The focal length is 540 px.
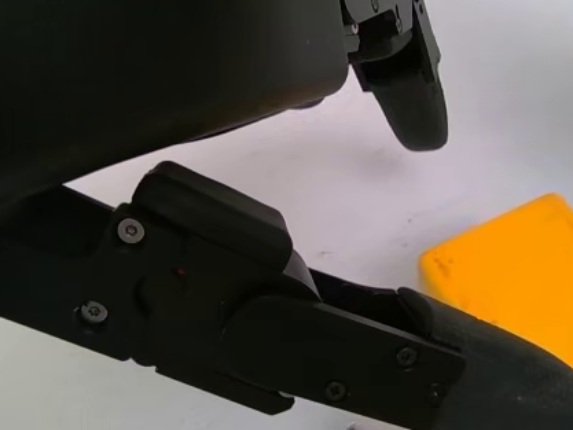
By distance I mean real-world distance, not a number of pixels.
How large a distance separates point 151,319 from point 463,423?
0.181 feet

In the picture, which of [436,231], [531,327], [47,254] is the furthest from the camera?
[436,231]

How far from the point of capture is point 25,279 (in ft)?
0.248

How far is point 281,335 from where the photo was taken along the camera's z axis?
0.083 m

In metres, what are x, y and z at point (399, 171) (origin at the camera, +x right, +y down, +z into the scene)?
(0.054, -0.021, 0.257)

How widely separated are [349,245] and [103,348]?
0.167 m

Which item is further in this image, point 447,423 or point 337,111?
point 337,111

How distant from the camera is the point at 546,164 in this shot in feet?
0.776

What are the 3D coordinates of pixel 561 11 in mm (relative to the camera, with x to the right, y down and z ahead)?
(155, -115, 296)

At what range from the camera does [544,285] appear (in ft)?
0.490

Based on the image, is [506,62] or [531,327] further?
[506,62]

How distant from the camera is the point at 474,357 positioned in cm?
8.9

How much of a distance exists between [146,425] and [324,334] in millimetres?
157

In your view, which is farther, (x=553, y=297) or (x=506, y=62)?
(x=506, y=62)

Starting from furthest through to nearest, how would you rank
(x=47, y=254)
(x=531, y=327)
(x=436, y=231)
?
(x=436, y=231)
(x=531, y=327)
(x=47, y=254)

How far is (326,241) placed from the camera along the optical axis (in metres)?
0.244

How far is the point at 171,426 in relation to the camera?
210mm

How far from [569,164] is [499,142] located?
33 mm

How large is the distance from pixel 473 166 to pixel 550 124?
0.142ft

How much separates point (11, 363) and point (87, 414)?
5.6 centimetres

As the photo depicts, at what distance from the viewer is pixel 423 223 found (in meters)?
0.236

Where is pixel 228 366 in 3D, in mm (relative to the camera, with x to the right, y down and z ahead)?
(-9, 23, 85)

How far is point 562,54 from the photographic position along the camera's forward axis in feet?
0.904
